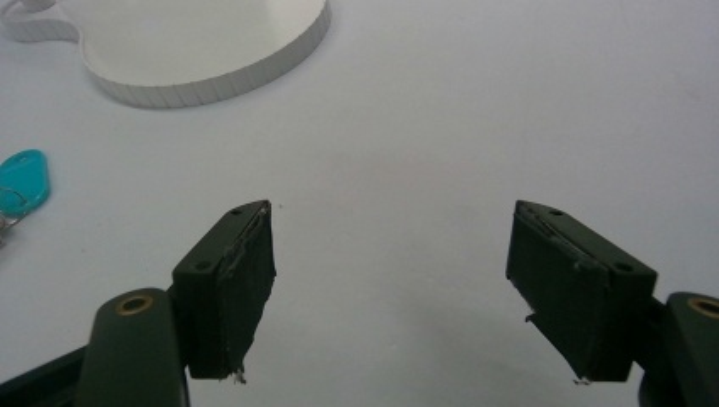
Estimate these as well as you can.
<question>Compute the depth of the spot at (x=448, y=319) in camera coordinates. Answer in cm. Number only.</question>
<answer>13.5</answer>
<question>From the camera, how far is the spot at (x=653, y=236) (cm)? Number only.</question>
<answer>14.7</answer>
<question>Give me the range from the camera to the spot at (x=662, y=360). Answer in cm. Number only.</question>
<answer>6.1</answer>
